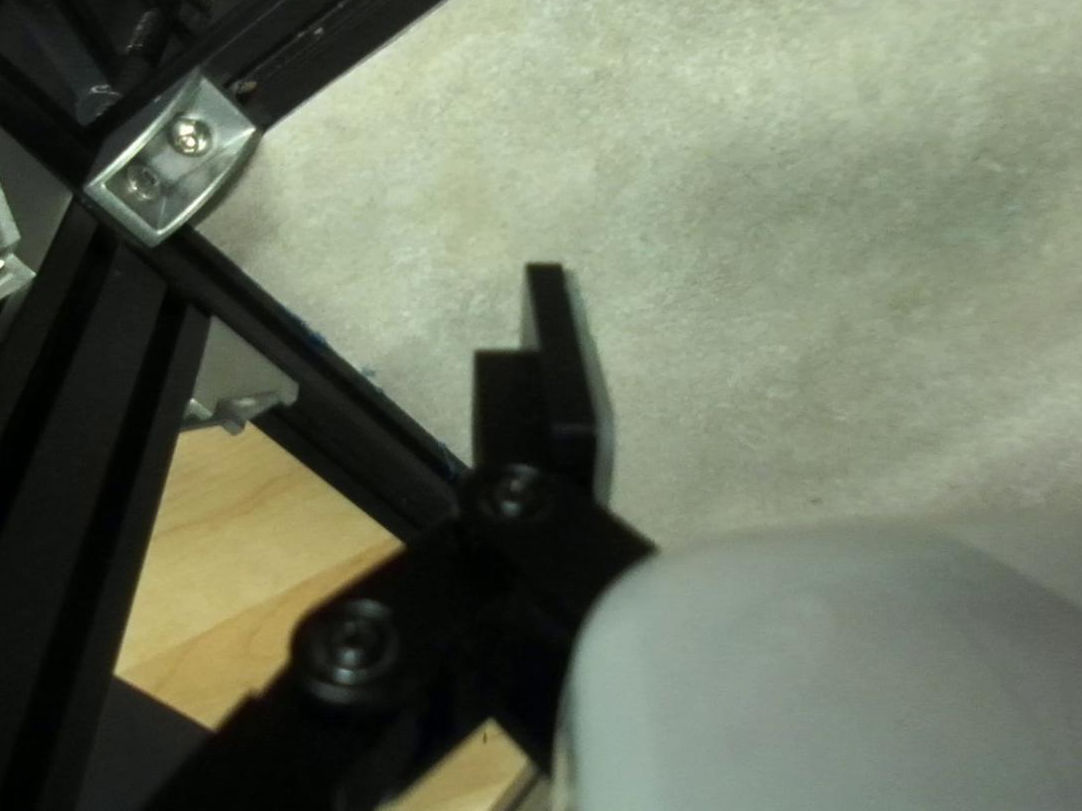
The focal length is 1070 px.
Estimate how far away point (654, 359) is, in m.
0.274
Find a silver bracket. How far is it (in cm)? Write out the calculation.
Position in the image: (173, 156)
Edge pixels: (112, 214), (230, 101)
Span in pixels = √((230 - 112)² + (214 - 101)²) = 163 px
Actual span ≈ 3.4 cm
Depth = focal length × actual span / span in pixels = 1070 × 3.4 / 163 = 22.3 cm
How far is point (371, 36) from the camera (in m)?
0.219
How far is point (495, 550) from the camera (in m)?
0.100
